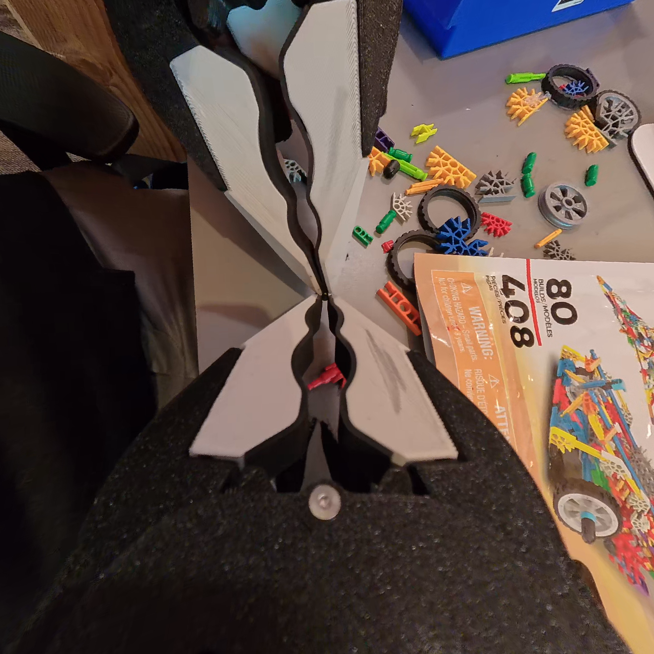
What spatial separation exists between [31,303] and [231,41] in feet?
0.55

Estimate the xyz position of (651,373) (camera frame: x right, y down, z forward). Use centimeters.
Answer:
(21.6, 3.1, 18.2)

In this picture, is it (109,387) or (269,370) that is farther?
(109,387)

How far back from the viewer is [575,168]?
0.740ft

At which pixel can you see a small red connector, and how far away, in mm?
(327, 380), 155 mm

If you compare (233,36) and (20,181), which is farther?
(20,181)

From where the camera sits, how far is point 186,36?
0.09 metres

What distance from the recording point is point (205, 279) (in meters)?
0.16

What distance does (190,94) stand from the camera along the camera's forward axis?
9.6 centimetres

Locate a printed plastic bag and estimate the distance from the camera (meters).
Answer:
(530, 354), 0.173 meters

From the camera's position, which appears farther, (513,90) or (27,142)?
(27,142)

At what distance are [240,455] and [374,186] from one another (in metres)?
0.19

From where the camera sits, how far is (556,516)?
5.85 inches

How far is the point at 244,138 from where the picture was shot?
0.10m

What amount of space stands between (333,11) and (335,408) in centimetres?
16.0

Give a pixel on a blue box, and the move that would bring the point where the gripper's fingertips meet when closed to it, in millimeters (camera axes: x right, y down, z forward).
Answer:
(513, 21), offset (157, -244, 80)

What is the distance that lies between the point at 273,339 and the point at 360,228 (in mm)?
115

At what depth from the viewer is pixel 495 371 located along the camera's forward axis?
0.15m

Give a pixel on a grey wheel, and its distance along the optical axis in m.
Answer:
(562, 205), 0.208 m

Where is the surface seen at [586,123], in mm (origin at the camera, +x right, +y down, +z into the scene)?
(221, -173, 234)

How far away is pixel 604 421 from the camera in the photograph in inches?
6.67
